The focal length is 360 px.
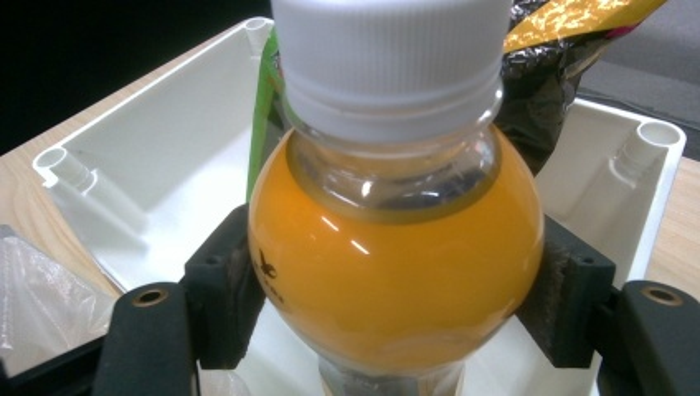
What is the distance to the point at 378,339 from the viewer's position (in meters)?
0.062

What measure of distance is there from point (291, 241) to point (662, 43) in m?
1.853

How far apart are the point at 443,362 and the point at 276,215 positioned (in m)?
0.042

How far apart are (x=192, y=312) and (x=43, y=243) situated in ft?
0.948

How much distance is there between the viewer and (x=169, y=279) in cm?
23.8

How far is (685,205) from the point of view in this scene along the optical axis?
0.233 metres

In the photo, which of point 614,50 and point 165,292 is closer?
point 165,292

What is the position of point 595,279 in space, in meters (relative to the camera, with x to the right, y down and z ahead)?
(0.048, 0.016, 0.070)

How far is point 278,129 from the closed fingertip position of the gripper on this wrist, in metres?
0.106

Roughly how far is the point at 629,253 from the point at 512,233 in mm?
105

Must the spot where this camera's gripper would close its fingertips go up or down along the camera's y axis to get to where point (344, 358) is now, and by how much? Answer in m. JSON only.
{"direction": "down", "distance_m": 0.025}

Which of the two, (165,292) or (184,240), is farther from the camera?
(184,240)

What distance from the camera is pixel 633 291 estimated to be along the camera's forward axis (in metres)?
0.066

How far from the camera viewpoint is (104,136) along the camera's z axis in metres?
0.231

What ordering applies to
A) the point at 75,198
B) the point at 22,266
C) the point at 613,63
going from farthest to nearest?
the point at 613,63 → the point at 75,198 → the point at 22,266

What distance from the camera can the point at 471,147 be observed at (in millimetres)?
62

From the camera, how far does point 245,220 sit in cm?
8.7

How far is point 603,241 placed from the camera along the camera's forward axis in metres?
0.182

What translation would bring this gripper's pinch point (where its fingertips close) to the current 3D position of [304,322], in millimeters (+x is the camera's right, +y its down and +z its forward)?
(-17, 17, -45)

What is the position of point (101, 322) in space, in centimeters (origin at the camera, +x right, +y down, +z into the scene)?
(-9.3, 4.7, 13.4)

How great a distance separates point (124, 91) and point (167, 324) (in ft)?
1.409

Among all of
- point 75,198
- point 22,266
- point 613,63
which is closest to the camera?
point 22,266

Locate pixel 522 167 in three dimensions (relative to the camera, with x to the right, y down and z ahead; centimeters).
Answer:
(3.5, -0.6, 7.2)

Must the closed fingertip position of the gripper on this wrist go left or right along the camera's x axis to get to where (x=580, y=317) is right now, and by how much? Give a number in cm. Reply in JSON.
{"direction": "right", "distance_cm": 3.8}

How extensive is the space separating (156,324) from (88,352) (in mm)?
18

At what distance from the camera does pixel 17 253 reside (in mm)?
135
